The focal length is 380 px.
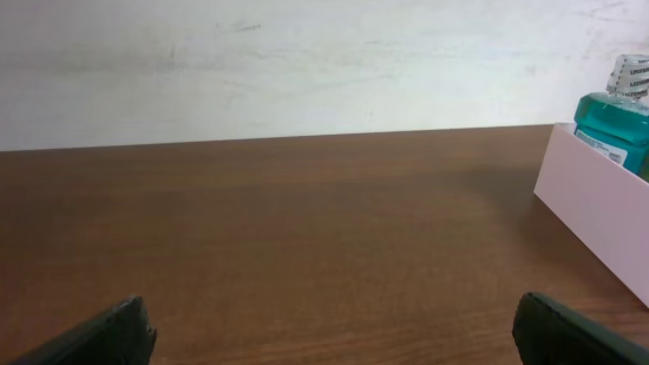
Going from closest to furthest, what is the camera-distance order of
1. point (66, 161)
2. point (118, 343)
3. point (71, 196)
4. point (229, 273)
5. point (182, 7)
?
1. point (118, 343)
2. point (229, 273)
3. point (71, 196)
4. point (182, 7)
5. point (66, 161)

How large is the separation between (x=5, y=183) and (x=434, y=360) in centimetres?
56.9

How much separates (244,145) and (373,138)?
0.670 ft

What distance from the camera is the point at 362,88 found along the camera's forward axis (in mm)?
602

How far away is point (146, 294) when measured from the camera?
0.339 metres

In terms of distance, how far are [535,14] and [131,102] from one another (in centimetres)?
62.6

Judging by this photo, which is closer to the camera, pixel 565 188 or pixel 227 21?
pixel 565 188

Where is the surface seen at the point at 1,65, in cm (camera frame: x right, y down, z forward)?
(-44.9, -16.3, 54.3)

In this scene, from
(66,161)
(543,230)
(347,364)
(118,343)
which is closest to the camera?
(118,343)

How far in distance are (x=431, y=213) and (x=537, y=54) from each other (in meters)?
0.364

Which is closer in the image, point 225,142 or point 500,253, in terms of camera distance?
point 500,253

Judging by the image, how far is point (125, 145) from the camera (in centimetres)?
61.2

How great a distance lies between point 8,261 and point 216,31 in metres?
0.367

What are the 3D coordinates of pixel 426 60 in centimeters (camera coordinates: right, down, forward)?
(15.9, -18.9, 58.9)

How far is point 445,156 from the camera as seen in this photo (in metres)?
0.558

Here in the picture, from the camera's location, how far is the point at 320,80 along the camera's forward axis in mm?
591

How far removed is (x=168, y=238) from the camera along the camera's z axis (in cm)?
40.6

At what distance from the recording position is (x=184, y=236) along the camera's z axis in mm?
407

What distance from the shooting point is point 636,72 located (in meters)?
0.325

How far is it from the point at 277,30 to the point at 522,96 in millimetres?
415

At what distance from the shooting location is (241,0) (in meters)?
0.526

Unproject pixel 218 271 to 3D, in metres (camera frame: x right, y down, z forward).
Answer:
(-0.098, 0.082, 0.361)
